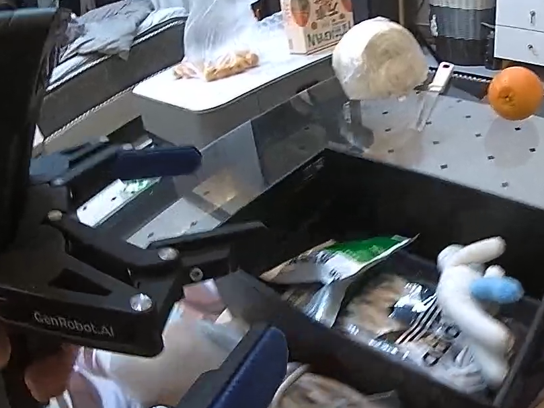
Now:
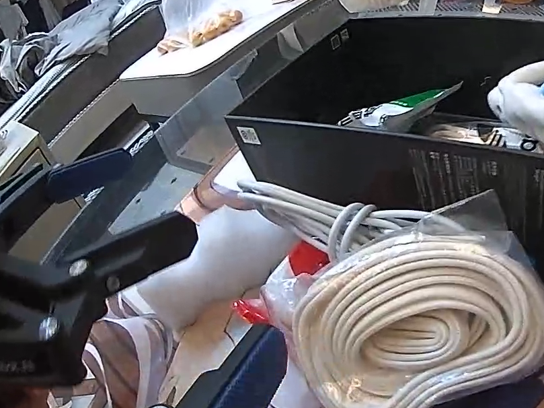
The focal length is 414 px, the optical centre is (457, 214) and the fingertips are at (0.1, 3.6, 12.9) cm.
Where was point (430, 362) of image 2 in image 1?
out of view
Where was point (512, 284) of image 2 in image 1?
out of view
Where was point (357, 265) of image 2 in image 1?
out of view
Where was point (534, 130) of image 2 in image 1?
[457, 324]
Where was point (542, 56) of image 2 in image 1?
[495, 230]
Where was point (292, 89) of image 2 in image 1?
[269, 210]
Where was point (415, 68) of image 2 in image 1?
[382, 207]
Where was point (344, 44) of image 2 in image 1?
[318, 172]
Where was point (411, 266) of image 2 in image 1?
out of view
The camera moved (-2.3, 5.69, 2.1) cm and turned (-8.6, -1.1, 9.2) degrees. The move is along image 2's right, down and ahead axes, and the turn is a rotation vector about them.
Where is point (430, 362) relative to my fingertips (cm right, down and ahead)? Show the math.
Same point in image 1: out of view, so can't triangulate
Depth by eye ~ 12.6 cm
Right of the camera ~ -0.9 cm
Down from the camera ~ 4.7 cm
From the fingertips = (right, down, depth) - fingertips = (-0.9, 4.7, 12.6) - (0.1, 3.6, 12.9) = (-1.0, 1.1, -0.3) cm
Between the fingers? yes
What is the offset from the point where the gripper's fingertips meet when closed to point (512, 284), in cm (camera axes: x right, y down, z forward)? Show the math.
Same point in image 1: out of view, so can't triangulate
Depth by eye ~ 12.5 cm
Right of the camera = (x - centre x) * depth / focal length = (512 - 457) * 12.5 / 414 = 1.7 cm
Down from the camera = (y - centre y) * depth / focal length = (284 - 214) * 12.5 / 414 = 2.1 cm
From the fingertips = (right, down, depth) - fingertips = (1.7, 2.1, 12.5) - (0.1, 3.6, 12.9) = (1.6, -1.5, -0.4) cm
Between the fingers? maybe
